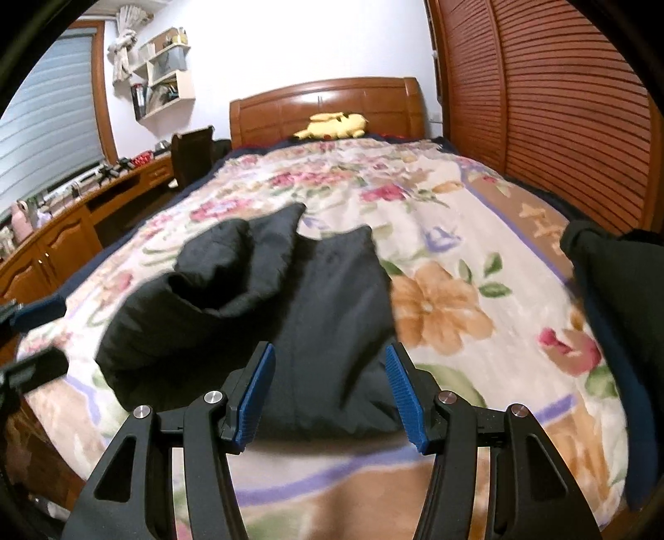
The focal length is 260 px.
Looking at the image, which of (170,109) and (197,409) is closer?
(197,409)

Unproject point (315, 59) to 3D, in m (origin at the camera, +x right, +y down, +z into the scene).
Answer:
(-0.105, -1.553, 1.361)

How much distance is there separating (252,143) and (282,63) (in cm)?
68.4

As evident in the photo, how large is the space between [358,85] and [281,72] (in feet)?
1.901

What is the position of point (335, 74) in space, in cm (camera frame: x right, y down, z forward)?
(3.9, -143.6, 142.4)

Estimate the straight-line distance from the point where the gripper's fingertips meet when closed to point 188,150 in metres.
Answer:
1.391

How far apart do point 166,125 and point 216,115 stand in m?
0.515

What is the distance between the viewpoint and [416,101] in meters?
1.447

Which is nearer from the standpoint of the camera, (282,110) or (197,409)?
(197,409)

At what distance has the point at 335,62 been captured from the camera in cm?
137.3

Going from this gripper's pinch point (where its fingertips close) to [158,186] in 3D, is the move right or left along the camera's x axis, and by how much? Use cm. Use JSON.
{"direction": "left", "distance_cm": 117.0}

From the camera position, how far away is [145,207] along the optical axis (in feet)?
4.225

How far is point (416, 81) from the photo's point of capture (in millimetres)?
1392

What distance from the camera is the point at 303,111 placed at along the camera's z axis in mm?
1509

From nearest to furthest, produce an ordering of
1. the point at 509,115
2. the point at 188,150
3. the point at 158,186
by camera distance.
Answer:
1. the point at 509,115
2. the point at 188,150
3. the point at 158,186

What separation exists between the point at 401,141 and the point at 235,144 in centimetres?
117.7

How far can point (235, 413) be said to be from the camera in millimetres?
61

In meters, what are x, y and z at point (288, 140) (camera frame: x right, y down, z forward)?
(-0.259, -0.847, 1.447)

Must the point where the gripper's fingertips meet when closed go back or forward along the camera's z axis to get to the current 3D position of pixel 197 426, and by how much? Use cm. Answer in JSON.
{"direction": "back", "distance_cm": 7.6}

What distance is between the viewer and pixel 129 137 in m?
1.323

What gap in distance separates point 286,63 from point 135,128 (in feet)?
4.262

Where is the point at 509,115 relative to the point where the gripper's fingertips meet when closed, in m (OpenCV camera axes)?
(0.696, -0.652, 0.529)

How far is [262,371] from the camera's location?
86mm

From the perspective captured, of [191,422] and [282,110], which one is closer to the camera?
[191,422]

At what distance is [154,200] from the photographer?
136.7 cm

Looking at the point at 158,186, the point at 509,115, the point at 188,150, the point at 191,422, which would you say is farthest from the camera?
the point at 158,186

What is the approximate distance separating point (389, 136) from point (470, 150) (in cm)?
52.8
